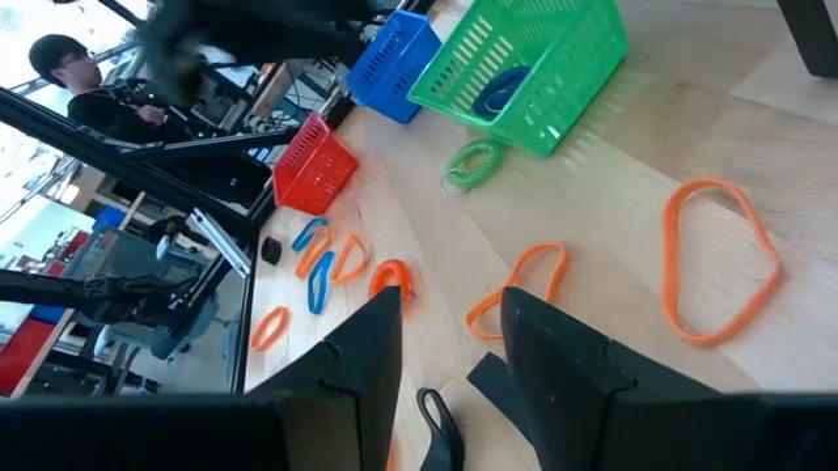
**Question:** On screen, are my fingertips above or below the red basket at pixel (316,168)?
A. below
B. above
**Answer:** A. below

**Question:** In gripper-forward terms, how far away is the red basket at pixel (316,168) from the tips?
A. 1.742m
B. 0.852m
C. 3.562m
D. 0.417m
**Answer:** D. 0.417m

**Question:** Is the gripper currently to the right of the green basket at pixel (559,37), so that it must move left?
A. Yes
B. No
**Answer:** B. No

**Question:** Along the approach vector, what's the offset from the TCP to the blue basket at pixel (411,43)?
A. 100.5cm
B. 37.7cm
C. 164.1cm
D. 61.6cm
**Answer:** B. 37.7cm

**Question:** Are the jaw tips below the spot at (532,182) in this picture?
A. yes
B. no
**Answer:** A. yes

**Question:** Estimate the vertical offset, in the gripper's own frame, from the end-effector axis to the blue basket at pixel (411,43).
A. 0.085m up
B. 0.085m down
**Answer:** A. 0.085m up

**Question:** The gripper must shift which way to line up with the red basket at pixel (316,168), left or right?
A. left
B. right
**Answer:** A. left

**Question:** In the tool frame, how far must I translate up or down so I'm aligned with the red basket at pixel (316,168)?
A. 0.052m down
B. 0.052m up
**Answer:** A. 0.052m down

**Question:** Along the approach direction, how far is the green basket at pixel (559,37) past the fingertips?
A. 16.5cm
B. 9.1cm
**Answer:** A. 16.5cm

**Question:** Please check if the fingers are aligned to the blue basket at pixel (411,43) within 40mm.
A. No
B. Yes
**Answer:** A. No

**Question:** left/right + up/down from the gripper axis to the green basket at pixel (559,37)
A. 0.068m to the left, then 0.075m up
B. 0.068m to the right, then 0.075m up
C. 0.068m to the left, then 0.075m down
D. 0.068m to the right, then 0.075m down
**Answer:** B. 0.068m to the right, then 0.075m up

